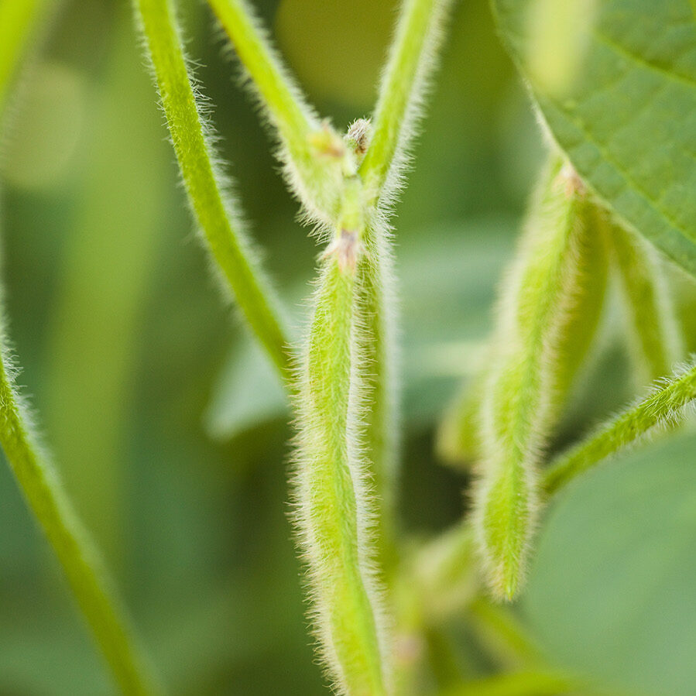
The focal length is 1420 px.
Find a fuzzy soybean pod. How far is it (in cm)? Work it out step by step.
Position in the image: (337, 481)
Edges: (344, 218), (352, 694)
Apparent span = sqrt((352 - 344)^2 + (694 - 218)^2) = 476 px
True span: about 4.5 cm
Depth = focal length * true span / apparent span = 1420 * 4.5 / 476 = 13.4 cm
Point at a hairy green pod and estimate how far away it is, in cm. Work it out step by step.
Position in the image: (526, 374)
Edges: (492, 591), (560, 160)
Apparent span = sqrt((560 - 492)^2 + (591 - 160)^2) = 436 px
True span: about 4.6 cm
Depth = focal length * true span / apparent span = 1420 * 4.6 / 436 = 15.0 cm
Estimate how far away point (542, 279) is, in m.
0.151
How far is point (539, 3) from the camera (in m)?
0.137
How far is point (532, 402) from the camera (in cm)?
15.0
